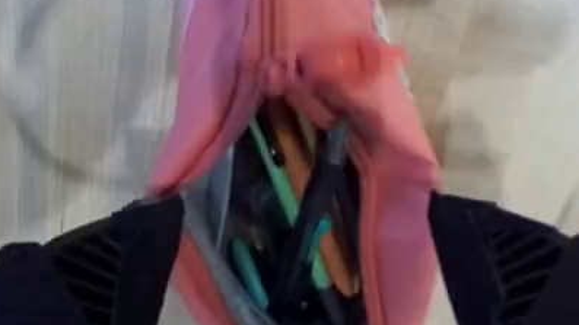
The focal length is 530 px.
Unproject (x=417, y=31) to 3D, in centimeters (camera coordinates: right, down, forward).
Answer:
(6.1, -6.2, 25.3)

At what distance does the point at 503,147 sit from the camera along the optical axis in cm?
27.9

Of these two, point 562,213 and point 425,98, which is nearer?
point 425,98

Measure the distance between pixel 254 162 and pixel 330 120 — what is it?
5.4 centimetres

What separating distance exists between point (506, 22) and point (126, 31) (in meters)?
0.179

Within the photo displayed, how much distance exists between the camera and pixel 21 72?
26.4 cm

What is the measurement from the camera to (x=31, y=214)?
29.8cm

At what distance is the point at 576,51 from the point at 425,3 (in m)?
0.079

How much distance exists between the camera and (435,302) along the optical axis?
32.3 centimetres

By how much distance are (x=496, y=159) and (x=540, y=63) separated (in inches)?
2.11

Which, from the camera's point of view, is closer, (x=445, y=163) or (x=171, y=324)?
(x=445, y=163)

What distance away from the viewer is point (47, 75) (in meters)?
0.264

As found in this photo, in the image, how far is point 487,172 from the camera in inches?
11.22

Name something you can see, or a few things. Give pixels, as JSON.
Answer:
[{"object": "bag", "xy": [289, 139]}]

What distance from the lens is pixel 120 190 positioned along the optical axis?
0.291m

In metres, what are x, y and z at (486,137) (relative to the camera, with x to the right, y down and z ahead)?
(0.103, -0.013, 0.277)

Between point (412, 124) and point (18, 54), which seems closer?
point (412, 124)

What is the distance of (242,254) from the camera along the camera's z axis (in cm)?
24.5
